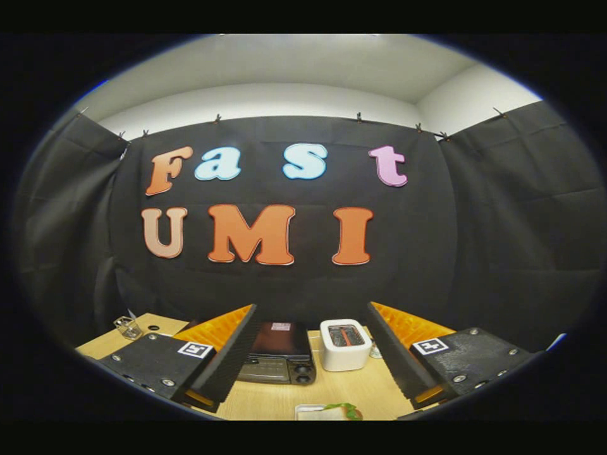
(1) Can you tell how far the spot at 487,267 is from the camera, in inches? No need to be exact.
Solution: Roughly 23in.
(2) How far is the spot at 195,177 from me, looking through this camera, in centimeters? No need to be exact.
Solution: Roughly 81cm.
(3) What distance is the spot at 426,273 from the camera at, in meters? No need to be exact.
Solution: Roughly 0.79m.
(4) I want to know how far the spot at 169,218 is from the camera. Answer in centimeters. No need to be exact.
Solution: Roughly 81cm.
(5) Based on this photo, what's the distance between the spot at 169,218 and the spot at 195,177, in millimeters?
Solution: Roughly 242mm.
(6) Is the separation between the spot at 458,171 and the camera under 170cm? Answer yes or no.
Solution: Yes.
